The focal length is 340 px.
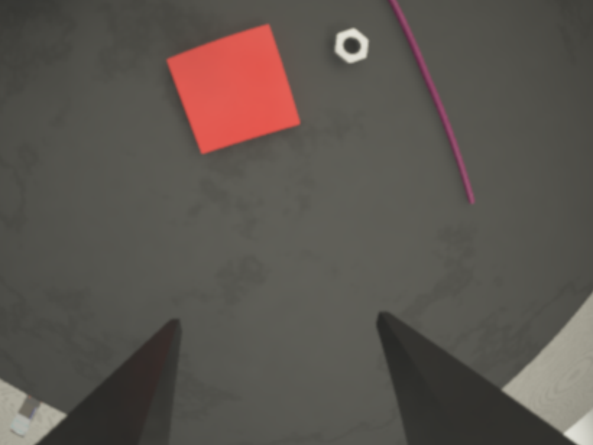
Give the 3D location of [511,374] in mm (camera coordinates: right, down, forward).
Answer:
(253, 167, 315)

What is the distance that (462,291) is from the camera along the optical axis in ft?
0.81

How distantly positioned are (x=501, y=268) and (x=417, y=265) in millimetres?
81

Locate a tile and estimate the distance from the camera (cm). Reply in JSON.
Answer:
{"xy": [235, 88], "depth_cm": 16.6}

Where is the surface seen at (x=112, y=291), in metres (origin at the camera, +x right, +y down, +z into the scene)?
(-0.135, 0.050, 0.222)

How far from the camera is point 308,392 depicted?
286 millimetres

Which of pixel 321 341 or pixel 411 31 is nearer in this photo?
pixel 411 31

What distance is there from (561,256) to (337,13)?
10.67 inches

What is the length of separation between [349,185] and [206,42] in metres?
0.12

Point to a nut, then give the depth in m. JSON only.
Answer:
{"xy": [359, 42], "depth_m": 0.162}

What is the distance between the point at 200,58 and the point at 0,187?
172 millimetres

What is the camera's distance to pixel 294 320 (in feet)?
0.80

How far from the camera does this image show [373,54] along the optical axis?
0.17m

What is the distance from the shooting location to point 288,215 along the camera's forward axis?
0.684ft

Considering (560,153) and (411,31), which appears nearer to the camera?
(411,31)

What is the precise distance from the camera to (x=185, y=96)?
16.4 cm

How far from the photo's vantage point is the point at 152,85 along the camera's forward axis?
0.547 ft

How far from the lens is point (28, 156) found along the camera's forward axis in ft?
0.57
